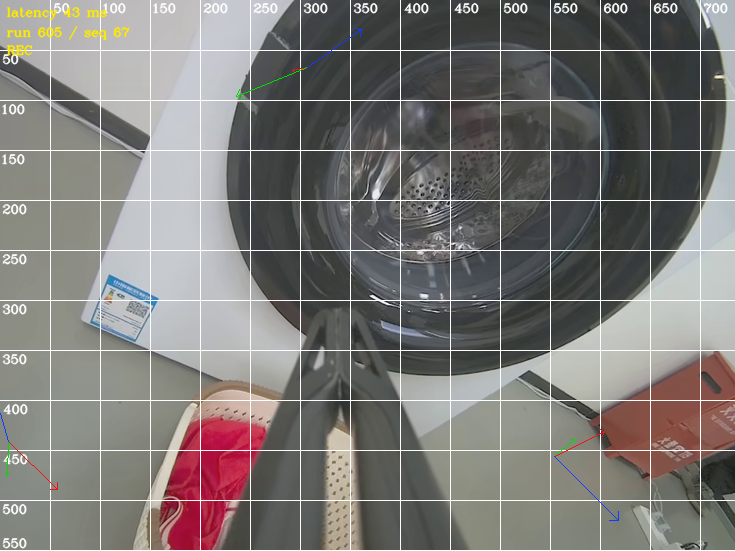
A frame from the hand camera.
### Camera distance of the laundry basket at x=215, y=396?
43.2 centimeters

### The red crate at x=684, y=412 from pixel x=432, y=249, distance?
114.6 centimeters

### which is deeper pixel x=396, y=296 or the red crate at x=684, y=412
the red crate at x=684, y=412

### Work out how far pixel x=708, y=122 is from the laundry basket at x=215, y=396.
57.2 centimeters

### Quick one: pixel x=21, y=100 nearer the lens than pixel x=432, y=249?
no

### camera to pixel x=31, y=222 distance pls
57.5 centimeters

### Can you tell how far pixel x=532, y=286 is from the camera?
48.4 centimeters

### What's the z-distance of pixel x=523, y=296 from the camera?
48.7 centimeters

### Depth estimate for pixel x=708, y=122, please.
33.6 centimeters

